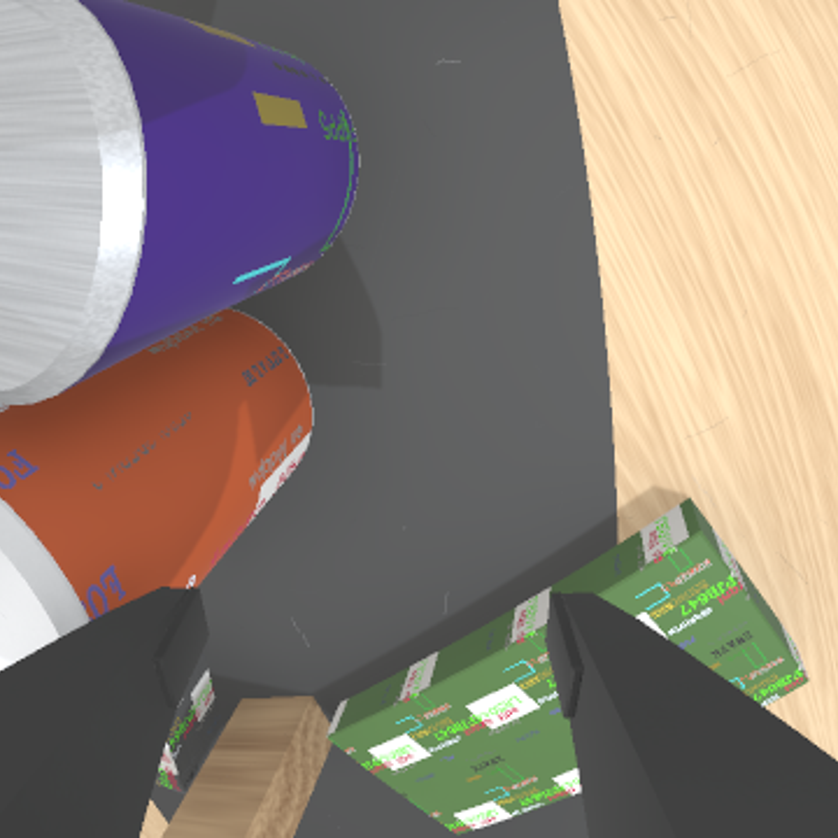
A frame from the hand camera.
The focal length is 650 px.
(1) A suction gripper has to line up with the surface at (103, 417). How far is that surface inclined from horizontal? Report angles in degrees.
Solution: 90
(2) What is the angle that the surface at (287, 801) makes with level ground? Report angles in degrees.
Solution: 90
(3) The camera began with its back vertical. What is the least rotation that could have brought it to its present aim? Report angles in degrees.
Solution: 65
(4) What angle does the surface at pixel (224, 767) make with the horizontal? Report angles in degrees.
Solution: 90
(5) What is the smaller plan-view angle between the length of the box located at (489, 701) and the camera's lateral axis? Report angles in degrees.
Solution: 43
